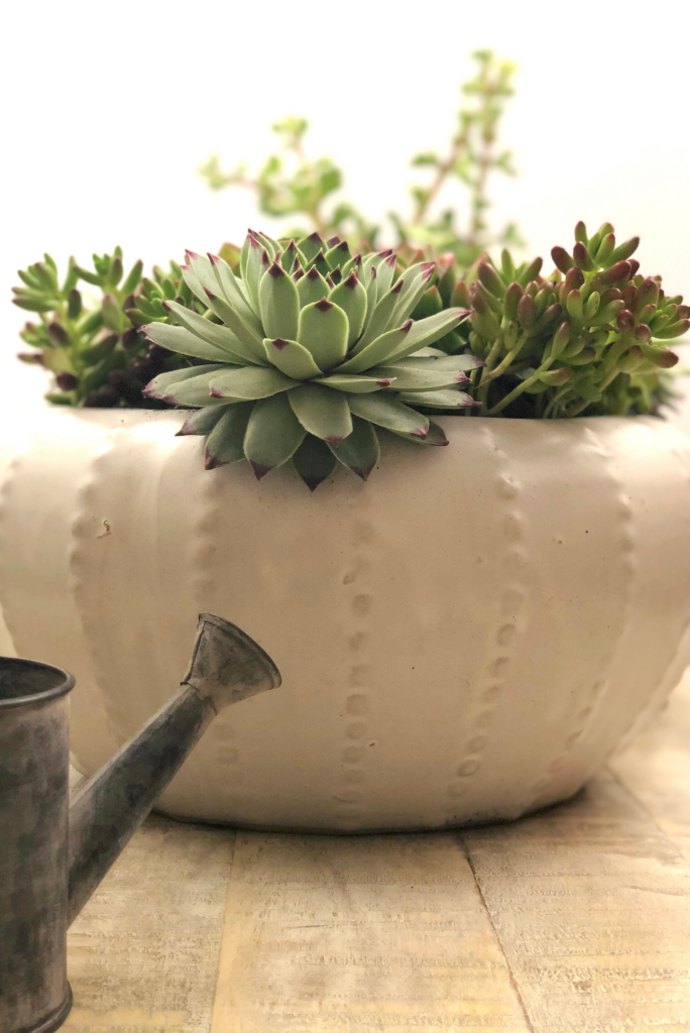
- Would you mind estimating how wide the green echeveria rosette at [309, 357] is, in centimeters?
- approximately 9.9 cm
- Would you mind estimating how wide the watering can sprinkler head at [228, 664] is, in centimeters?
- approximately 2.3 cm
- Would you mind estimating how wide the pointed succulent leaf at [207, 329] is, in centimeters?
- approximately 1.3 cm
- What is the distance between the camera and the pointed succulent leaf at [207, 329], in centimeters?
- approximately 44.0 cm
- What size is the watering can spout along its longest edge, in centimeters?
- approximately 9.0 cm
